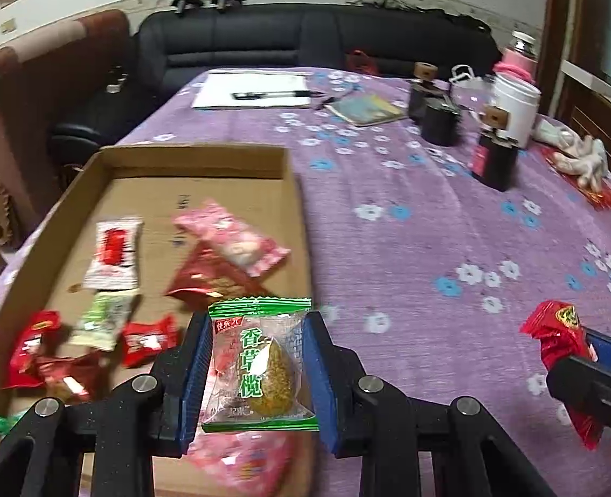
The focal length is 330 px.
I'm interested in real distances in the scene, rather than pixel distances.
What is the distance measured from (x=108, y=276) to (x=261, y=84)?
468 mm

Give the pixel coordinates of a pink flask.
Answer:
[519, 59]

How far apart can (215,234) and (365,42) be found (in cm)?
137.0

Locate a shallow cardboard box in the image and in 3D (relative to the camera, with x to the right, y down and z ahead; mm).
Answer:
(201, 161), at (-104, -88, 315)

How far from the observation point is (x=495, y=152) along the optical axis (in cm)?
33.1

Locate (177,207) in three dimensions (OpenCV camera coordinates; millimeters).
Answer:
(-118, -38, 289)

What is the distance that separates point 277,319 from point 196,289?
10.0cm

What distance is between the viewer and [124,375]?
6.84 inches

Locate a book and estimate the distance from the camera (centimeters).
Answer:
(365, 111), 47.6 centimeters

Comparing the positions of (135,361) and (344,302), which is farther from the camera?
(344,302)

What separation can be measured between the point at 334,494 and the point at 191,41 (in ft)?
5.224

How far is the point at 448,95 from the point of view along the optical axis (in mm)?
411

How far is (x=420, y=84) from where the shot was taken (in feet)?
1.526

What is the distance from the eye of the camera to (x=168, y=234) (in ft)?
0.866

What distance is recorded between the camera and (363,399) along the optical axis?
7.7 cm

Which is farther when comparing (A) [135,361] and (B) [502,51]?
(B) [502,51]

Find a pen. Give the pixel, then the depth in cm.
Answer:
(255,91), 51.5 cm

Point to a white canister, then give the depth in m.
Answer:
[516, 105], 0.404 m

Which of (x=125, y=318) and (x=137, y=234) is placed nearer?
(x=125, y=318)

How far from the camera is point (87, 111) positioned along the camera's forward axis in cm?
103.6

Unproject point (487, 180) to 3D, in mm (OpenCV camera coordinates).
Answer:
(223, -78, 352)

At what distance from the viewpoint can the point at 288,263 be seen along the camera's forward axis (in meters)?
0.250
